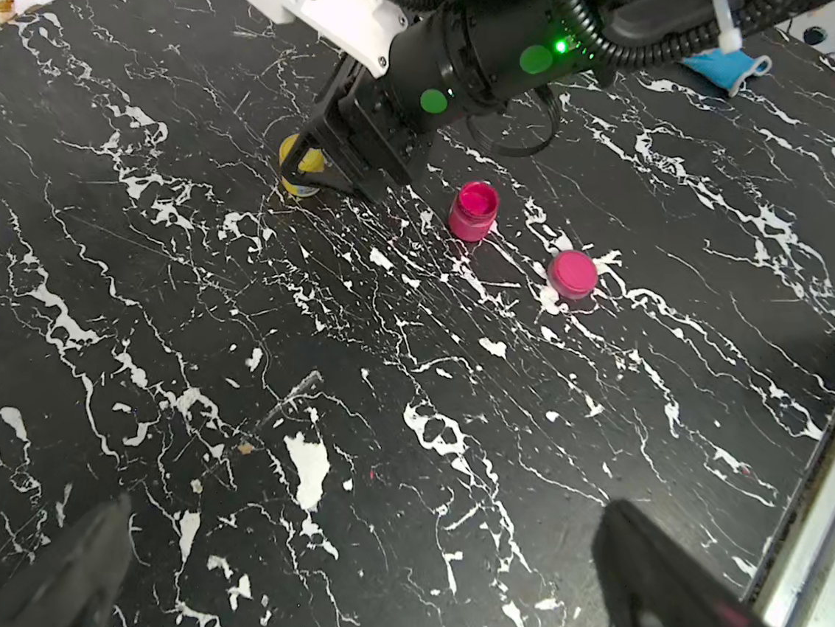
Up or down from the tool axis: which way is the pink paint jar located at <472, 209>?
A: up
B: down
B

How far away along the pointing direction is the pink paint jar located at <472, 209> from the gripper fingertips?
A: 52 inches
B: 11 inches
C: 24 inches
B

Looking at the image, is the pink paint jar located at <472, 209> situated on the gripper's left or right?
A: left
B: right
B

